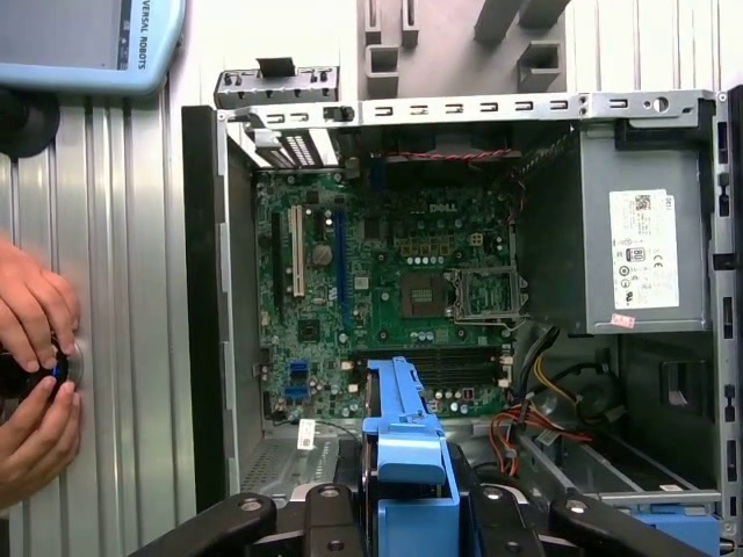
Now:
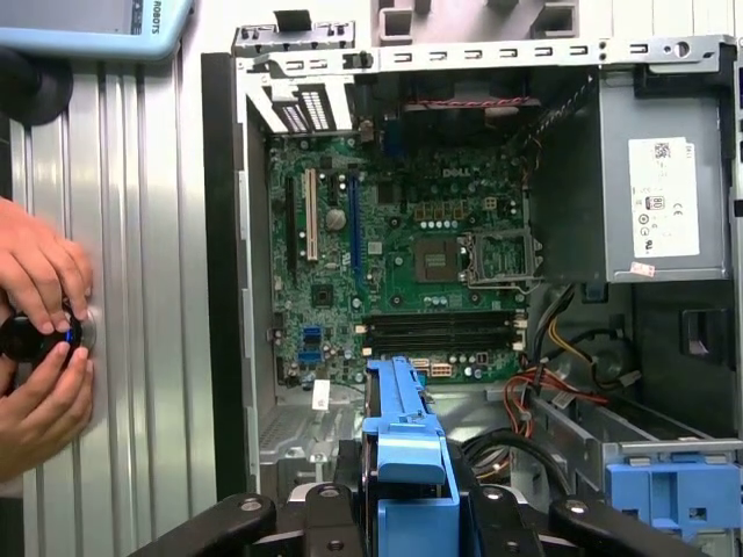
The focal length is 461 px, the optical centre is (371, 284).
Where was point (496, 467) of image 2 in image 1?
hidden
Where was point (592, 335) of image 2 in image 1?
[578, 370]
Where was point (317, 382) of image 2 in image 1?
[303, 421]
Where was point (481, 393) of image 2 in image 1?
[467, 427]
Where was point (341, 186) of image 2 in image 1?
[328, 221]
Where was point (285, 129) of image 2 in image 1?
[270, 166]
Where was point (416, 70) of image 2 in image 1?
[397, 123]
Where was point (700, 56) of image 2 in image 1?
[679, 111]
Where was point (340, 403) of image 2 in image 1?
[327, 436]
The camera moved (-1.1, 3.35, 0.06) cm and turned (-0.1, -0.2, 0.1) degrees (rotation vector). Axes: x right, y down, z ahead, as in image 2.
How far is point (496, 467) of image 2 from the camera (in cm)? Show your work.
Match in image 1: hidden, so can't triangulate
Depth: about 40.1 cm
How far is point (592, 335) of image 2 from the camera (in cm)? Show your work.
Match in image 1: (578, 370)
Lens distortion: small
With the camera's turn undone = (578, 370) rotated by (0.1, 0.2, -0.1) degrees = (580, 369)
Shift in y = 369 - 335 = 34 px
Pixels from centre = 369 - 284 = 85 px
Depth = (focal length * move down - pixels from centre * move ahead) / shift = (461 * 3.35 - 85 * 0.06) / 34 = (1544.35 - 5.1) / 34 = 1539.25 / 34 = 45.3 cm
